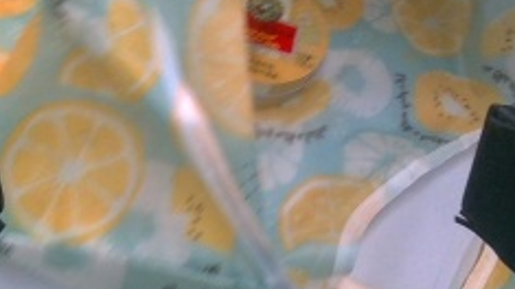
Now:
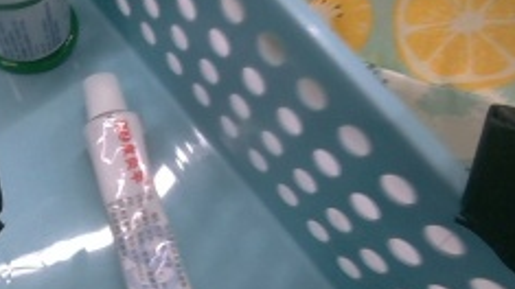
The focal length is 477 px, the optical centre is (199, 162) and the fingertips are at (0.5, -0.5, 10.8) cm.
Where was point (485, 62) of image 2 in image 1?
[91, 209]
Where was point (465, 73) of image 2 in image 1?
[76, 224]
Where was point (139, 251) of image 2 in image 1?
out of view
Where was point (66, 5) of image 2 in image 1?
out of view
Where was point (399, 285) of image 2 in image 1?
out of view
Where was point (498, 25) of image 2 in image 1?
[97, 168]
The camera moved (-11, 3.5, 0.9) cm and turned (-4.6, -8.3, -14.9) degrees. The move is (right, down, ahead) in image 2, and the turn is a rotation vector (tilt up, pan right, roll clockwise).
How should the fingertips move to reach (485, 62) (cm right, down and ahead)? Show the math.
In image 1: (91, 209)
Lens distortion: small
Without the rotation = (91, 209) rotated by (4.6, 8.3, 14.9) degrees = (158, 151)
Parallax in x = 158 - 485 = -327 px
Pixels from centre = 158 - 199 = -41 px
Depth = (focal length · move right - pixels from centre · move ahead) / parallax = (477 · (-11) - (-41) · 0.9) / (-327) = (-5247 - (-36.9)) / (-327) = -5210.1 / (-327) = 15.9 cm
Right of the camera = (x - centre x) · depth / focal length = (485 - 199) · 15.9 / 477 = 9.5 cm
Down from the camera = (y - centre y) · depth / focal length = (62 - 162) · 15.9 / 477 = -3.3 cm
From the fingertips = (right, down, depth) - fingertips = (9.5, -3.3, 15.9) - (0.5, -0.5, 10.8) = (9.0, -2.8, 5.1) cm
Between the fingers? no
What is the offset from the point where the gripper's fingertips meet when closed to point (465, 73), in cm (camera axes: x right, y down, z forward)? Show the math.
In image 1: (76, 224)
Lens distortion: small
Without the rotation = (76, 224) rotated by (4.6, 8.3, 14.9) degrees = (141, 161)
Parallax in x = 141 - 465 = -324 px
Pixels from centre = 141 - 199 = -58 px
Depth = (focal length · move right - pixels from centre · move ahead) / parallax = (477 · (-11) - (-58) · 0.9) / (-324) = (-5247 - (-52.2)) / (-324) = -5194.8 / (-324) = 16.0 cm
Right of the camera = (x - centre x) · depth / focal length = (465 - 199) · 16.0 / 477 = 8.9 cm
Down from the camera = (y - centre y) · depth / focal length = (73 - 162) · 16.0 / 477 = -3.0 cm
From the fingertips = (right, down, depth) - fingertips = (8.9, -3.0, 16.0) - (0.5, -0.5, 10.8) = (8.4, -2.5, 5.2) cm
Between the fingers? no
